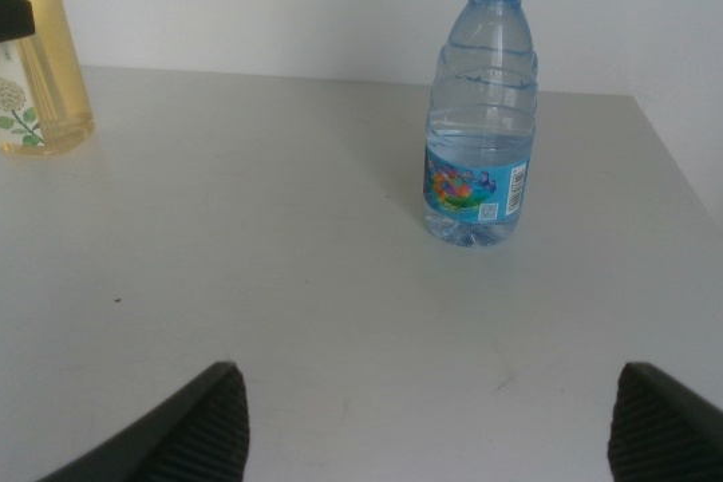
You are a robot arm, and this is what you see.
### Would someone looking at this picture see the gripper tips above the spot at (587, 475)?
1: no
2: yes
2

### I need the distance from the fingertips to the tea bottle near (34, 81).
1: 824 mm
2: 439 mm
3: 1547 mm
2

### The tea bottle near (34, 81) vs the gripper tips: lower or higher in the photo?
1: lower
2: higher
2

